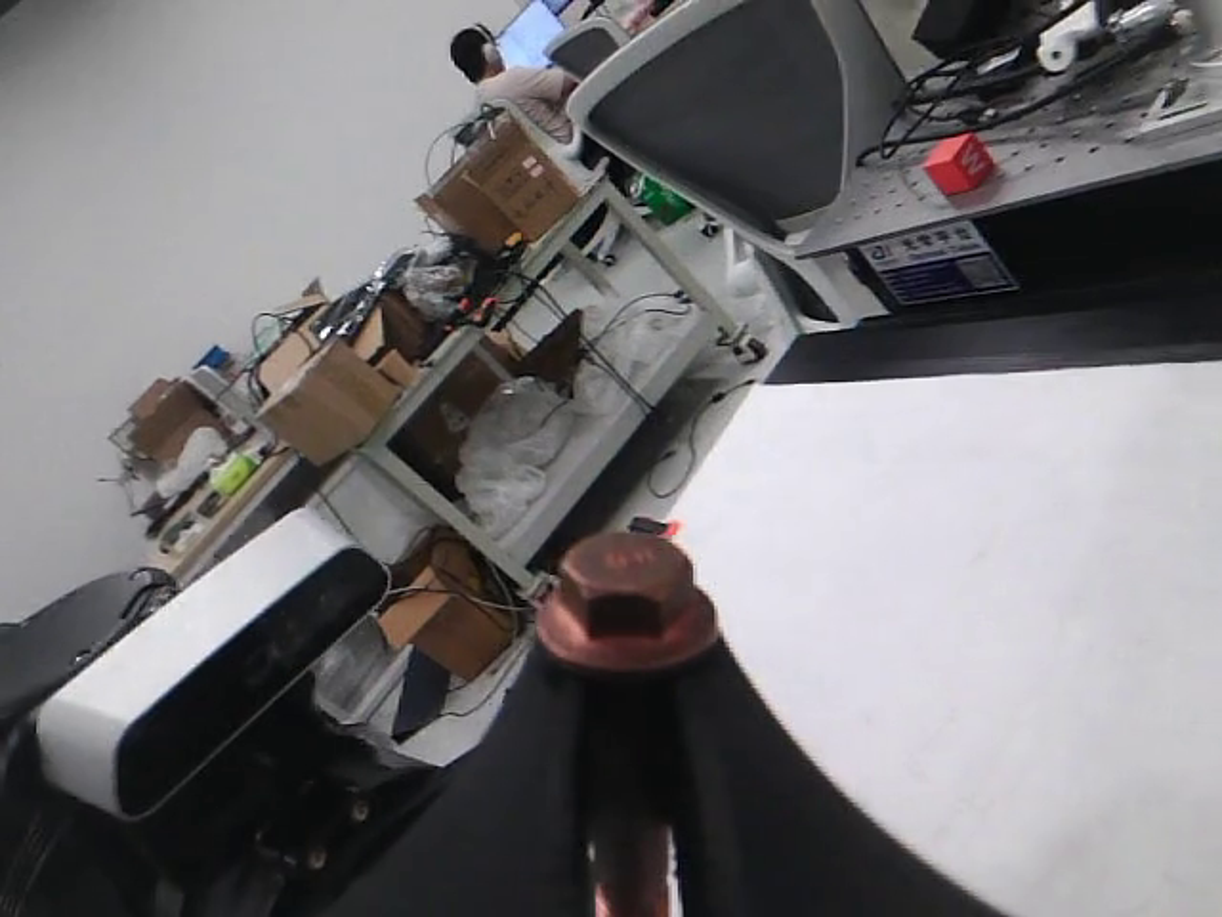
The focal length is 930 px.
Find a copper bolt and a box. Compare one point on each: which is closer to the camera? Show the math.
Copper bolt: pixel (625, 610), depth ≈ 9.9 cm
Box: pixel (329, 409), depth ≈ 244.7 cm
Depths: 9.9 < 244.7
Answer: copper bolt
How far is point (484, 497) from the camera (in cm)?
277.6
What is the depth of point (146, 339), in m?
3.453
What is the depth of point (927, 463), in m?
0.609
